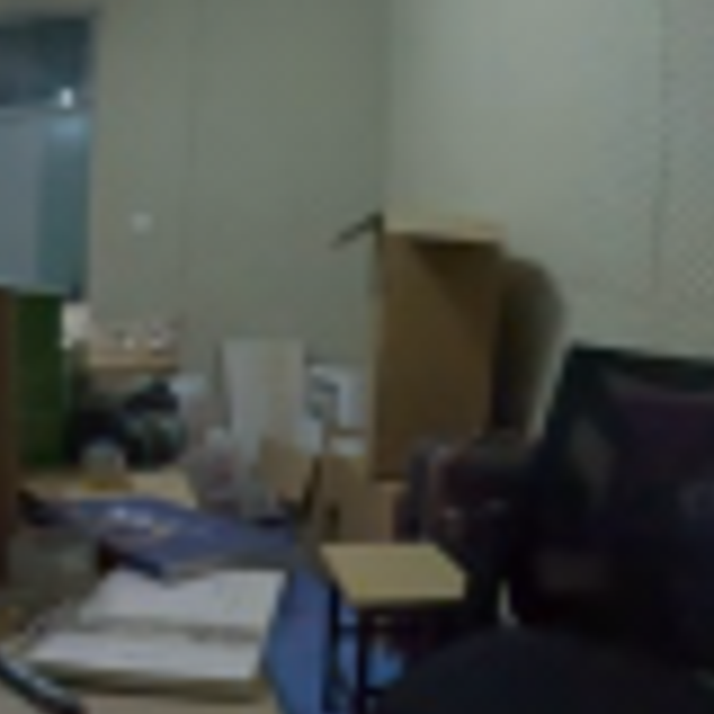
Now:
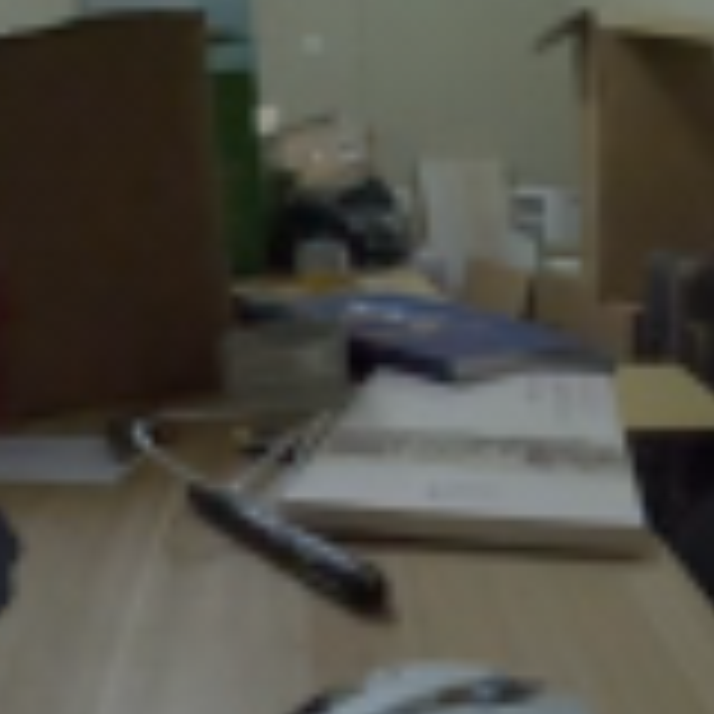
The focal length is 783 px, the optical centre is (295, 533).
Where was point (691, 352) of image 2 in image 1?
[443, 529]
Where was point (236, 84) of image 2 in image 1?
[48, 307]
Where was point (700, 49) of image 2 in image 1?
[481, 249]
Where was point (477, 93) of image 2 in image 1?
[288, 276]
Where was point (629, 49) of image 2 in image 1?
[414, 251]
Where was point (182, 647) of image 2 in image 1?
out of view
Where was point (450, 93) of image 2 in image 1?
[263, 275]
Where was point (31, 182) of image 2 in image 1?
out of view
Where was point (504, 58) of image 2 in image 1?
[317, 242]
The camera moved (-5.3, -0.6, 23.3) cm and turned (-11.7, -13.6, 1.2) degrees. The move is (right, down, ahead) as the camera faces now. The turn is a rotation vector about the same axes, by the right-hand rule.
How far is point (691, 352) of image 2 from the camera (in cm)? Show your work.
Match in image 1: (443, 529)
Lens distortion: too large to triangulate
Depth by eye ≈ 154.4 cm
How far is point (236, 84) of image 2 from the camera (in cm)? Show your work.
Match in image 1: (48, 307)
Lens distortion: too large to triangulate
Depth by eye ≈ 89.5 cm
